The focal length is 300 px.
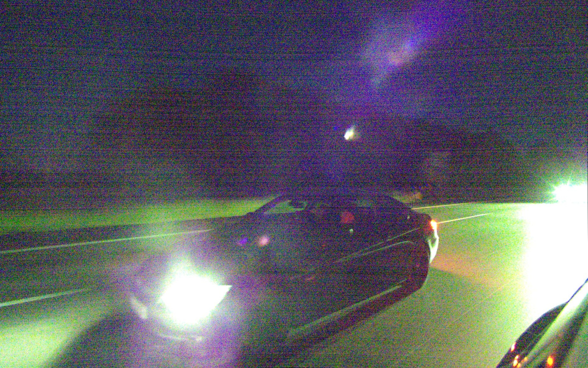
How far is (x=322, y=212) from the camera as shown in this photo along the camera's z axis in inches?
206

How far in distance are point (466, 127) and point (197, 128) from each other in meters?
66.0

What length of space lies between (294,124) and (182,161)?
35.1 feet

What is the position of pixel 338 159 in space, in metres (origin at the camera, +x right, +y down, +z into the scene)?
(4.81, -2.04, 30.37)

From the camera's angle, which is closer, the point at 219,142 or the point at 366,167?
the point at 219,142

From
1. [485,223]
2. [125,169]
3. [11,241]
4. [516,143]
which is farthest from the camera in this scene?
[516,143]

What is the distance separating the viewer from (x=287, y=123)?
28.5m

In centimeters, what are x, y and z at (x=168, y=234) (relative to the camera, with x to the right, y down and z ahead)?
(-358, 151, 892)

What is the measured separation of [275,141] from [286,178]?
3.60 metres

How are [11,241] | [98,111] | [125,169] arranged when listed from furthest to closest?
1. [98,111]
2. [125,169]
3. [11,241]

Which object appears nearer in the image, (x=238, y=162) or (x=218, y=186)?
(x=218, y=186)

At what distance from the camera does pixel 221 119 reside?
2447 cm

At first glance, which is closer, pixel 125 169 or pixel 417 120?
pixel 125 169

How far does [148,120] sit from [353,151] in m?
21.5

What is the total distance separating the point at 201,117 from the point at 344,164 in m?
16.7

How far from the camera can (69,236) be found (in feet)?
28.2

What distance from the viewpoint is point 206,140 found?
23.2 m

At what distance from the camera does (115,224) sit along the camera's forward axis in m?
10.9

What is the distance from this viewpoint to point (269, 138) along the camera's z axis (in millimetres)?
25924

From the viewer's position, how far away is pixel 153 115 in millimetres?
22390

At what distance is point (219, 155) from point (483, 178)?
68057 millimetres

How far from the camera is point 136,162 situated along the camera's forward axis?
824 inches

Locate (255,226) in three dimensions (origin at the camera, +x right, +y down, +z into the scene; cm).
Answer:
(-123, 157, 1087)
